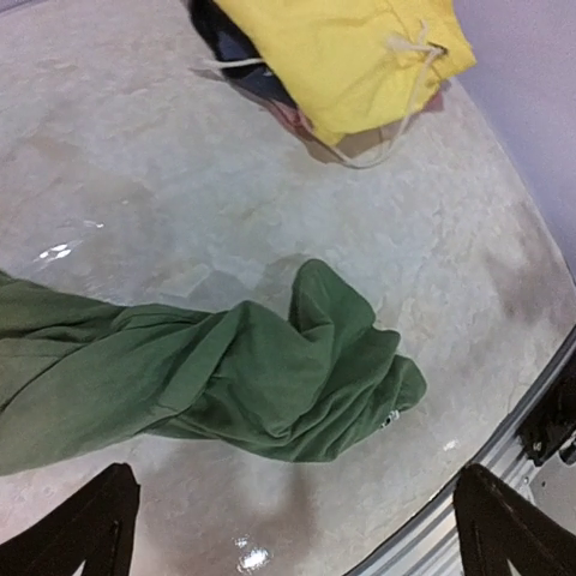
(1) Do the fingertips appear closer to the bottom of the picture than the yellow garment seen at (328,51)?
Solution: Yes.
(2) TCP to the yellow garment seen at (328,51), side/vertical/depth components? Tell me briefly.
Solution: Roughly 3.0 cm right, 14.1 cm up and 34.2 cm forward.
